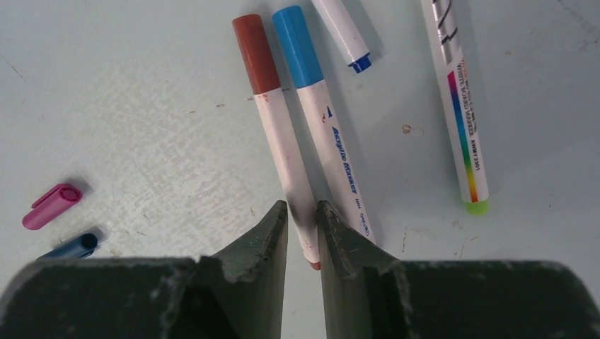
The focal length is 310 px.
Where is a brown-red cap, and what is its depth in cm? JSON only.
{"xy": [248, 27], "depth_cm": 11.9}
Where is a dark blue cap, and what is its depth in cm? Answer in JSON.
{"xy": [288, 18], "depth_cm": 11.5}
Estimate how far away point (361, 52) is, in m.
0.117
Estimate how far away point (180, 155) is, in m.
0.155
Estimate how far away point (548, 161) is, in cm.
12.9
